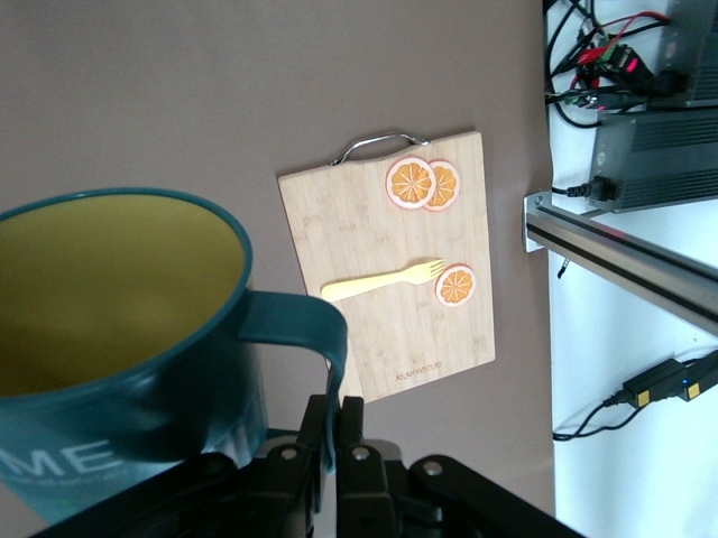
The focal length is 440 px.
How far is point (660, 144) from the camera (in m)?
0.529
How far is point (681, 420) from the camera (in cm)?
86.1
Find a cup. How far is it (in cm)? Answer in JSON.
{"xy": [123, 336], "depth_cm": 16.3}
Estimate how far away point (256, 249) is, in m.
0.501
